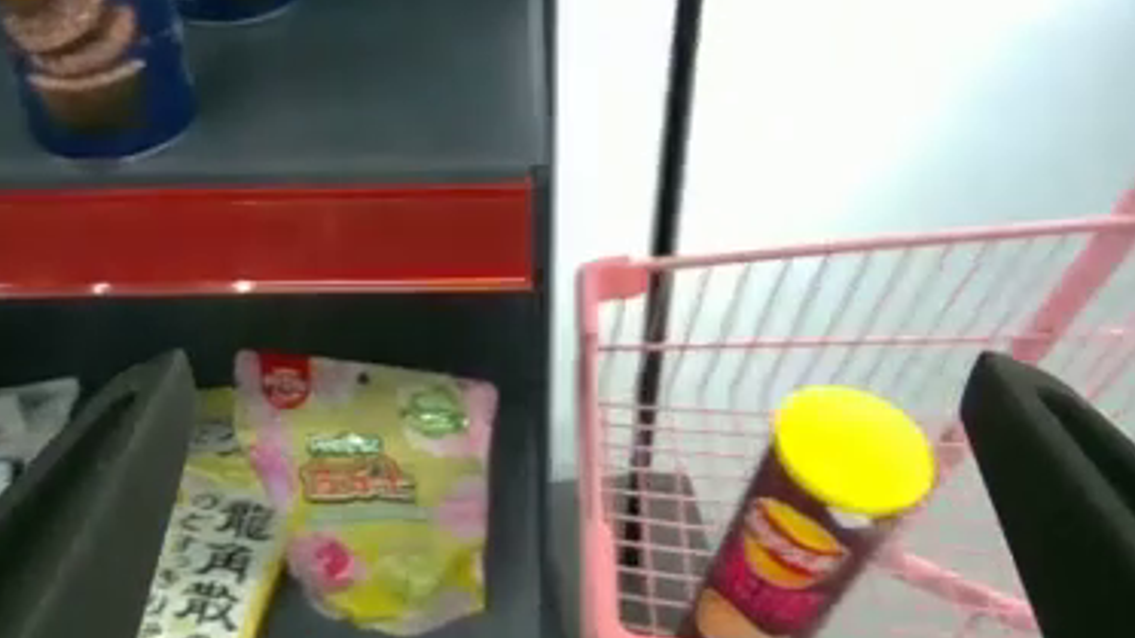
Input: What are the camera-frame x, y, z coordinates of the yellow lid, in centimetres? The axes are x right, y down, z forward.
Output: (15.5, 1.3, 42.7)
